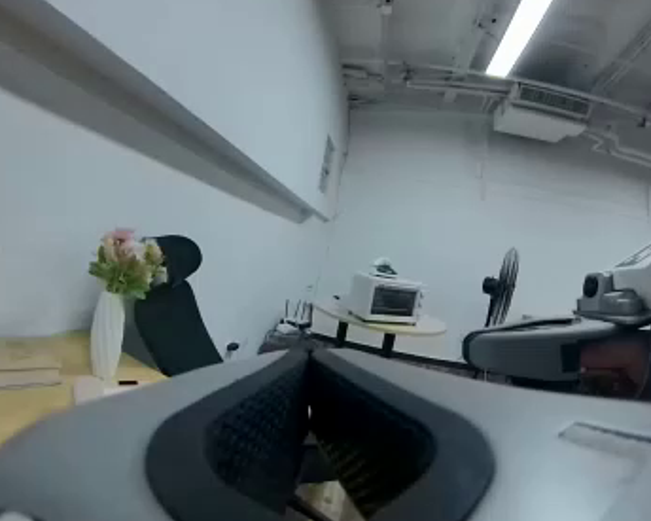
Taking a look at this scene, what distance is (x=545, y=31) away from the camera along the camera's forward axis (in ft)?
5.872

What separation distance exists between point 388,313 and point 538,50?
3.014m

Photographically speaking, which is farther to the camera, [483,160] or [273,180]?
[483,160]

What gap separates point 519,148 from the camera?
3255 mm

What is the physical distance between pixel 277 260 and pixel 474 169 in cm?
277.4

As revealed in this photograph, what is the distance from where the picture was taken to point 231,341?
1.836 meters

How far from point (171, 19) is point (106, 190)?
569mm

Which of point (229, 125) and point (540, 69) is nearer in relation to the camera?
point (229, 125)

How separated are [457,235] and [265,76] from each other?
2950 mm

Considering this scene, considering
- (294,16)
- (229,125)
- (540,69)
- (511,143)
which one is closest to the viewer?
(229,125)

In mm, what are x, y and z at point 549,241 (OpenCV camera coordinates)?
(2876, -149, 3182)

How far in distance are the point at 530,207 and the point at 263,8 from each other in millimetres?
3723

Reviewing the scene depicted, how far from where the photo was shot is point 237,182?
1.534m

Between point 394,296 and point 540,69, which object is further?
point 540,69

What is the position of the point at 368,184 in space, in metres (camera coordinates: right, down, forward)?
(0.555, -0.963, 3.552)

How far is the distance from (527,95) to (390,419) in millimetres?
3767

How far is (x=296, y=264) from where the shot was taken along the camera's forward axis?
2883 millimetres

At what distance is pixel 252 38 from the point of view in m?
1.028

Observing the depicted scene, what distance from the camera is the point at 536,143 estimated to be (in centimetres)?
320.6

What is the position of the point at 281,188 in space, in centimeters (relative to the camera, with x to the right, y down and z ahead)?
(-31.1, -50.1, 193.2)

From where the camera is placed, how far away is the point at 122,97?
2.243 feet

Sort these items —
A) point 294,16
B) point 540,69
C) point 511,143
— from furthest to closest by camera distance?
point 511,143 > point 540,69 > point 294,16

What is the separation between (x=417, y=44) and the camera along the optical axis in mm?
2434
